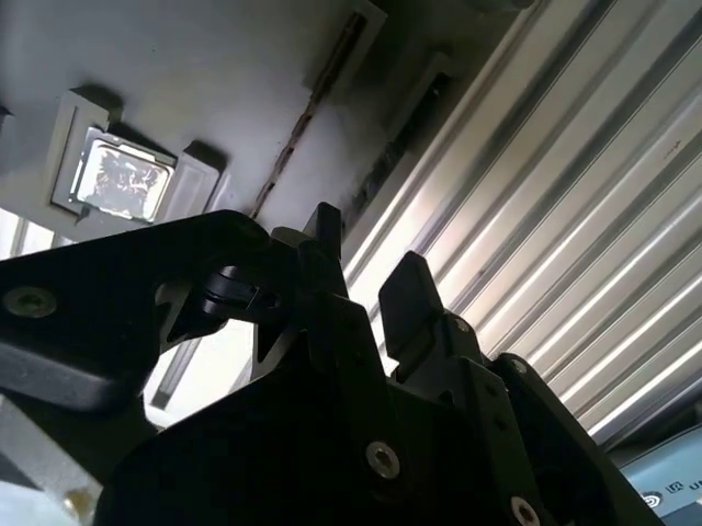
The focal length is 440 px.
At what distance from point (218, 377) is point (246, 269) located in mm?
188

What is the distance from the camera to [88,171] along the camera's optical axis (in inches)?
7.13

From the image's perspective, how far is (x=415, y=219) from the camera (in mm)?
213

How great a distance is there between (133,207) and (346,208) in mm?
96

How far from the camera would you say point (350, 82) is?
175 mm

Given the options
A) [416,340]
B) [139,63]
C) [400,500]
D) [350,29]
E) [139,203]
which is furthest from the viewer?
[139,203]

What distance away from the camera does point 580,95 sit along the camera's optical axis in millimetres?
185

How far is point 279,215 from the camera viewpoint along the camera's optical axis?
0.662 ft

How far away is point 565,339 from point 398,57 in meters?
0.182

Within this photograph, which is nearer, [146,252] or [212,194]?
[146,252]

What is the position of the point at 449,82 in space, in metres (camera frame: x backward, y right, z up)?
(-0.156, 0.036, 0.065)

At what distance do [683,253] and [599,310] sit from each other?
5.0 cm

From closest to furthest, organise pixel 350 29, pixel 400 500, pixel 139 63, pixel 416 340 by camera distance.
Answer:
pixel 400 500 < pixel 416 340 < pixel 350 29 < pixel 139 63

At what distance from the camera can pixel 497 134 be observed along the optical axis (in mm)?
193

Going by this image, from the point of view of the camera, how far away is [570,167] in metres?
0.201

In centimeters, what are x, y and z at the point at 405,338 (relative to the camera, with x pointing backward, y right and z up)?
(-12.6, 1.6, -2.2)

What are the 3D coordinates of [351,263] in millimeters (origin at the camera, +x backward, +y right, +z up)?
(-224, 1, -1)

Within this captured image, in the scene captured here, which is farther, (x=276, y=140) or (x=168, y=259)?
(x=276, y=140)

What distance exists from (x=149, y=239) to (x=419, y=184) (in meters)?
0.141

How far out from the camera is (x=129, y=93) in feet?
0.578

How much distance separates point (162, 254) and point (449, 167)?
14.7 centimetres

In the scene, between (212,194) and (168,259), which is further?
(212,194)

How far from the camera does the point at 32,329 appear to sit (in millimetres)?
62
